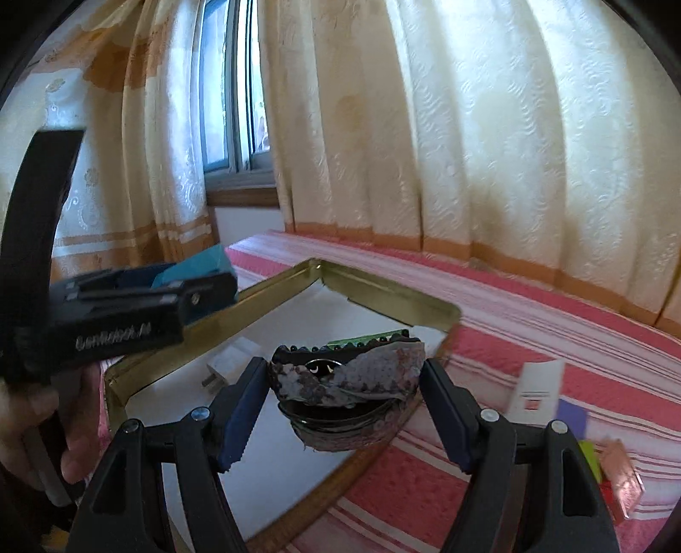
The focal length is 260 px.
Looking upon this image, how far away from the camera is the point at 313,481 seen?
0.456 ft

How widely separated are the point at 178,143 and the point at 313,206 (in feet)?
1.89

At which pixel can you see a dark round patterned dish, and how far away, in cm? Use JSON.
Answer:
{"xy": [347, 394], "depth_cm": 9.3}

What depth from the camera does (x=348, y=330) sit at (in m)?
0.27

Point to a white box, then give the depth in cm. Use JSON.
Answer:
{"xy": [536, 387], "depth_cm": 15.6}

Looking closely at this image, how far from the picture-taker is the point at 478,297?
1.087 ft

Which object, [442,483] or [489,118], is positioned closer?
[442,483]

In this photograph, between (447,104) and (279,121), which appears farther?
(279,121)

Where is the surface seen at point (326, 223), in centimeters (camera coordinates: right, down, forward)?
(-3.7, -14.9, 54.0)

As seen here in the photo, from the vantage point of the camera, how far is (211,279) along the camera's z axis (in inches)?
5.41

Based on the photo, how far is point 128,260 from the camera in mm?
824

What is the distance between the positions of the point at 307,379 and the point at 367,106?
16.81 inches

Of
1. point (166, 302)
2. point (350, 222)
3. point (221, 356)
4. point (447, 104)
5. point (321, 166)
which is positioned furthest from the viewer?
point (350, 222)

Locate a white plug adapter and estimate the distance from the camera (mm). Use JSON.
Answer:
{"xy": [232, 362], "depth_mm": 209}

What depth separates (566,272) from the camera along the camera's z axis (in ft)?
1.02

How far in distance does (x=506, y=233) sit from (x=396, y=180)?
200 millimetres

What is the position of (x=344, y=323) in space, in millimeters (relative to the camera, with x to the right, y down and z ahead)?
(1, 32, 284)

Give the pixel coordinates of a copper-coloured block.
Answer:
(619, 472)

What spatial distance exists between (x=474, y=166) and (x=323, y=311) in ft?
1.08

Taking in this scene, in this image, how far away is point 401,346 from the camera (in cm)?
10.6

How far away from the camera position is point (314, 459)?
153 millimetres
